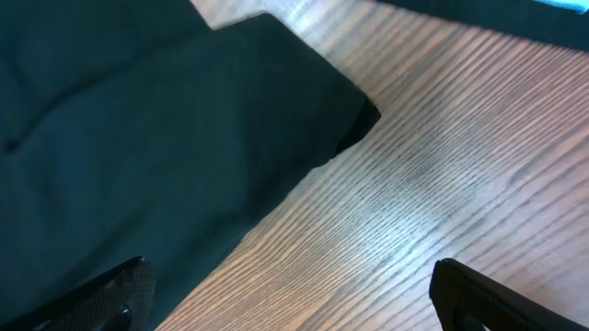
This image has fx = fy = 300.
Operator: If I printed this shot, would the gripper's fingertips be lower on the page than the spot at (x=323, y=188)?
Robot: Yes.
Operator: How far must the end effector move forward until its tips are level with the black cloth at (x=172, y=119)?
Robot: 5.0 in more.
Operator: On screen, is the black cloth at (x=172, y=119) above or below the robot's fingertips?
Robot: The black cloth at (x=172, y=119) appears above the robot's fingertips in the image.
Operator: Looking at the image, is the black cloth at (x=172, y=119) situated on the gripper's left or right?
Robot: My answer: left.
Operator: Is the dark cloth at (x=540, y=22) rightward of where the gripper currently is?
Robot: yes
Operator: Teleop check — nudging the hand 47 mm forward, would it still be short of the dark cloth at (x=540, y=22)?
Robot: yes
